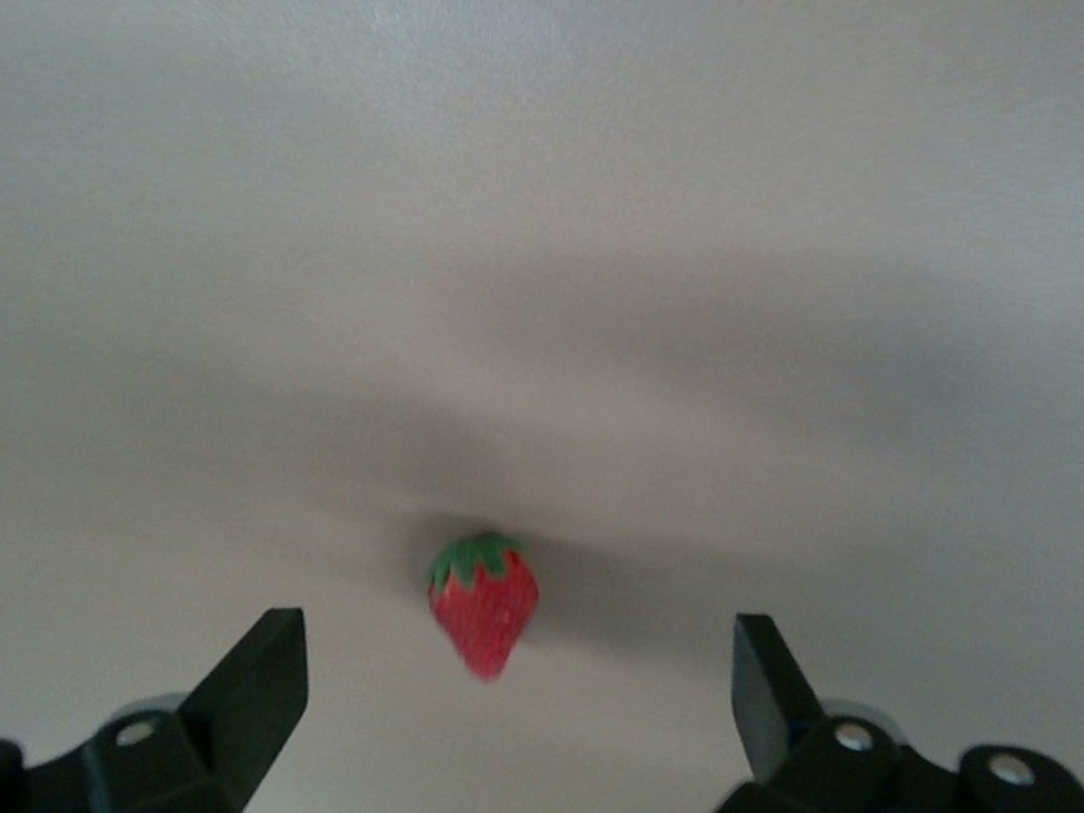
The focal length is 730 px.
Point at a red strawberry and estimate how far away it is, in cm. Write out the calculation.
Pixel: (480, 578)
Endpoints: (457, 541), (511, 648)
Size in pixels = sqrt((511 - 457)^2 + (648 - 541)^2) = 120 px
Physical size ≈ 3.3 cm
Depth = focal length * physical size / size in pixels = 730 * 3.3 / 120 = 20.1 cm
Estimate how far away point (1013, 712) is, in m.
0.226
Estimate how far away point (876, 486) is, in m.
0.208
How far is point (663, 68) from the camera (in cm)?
18.0
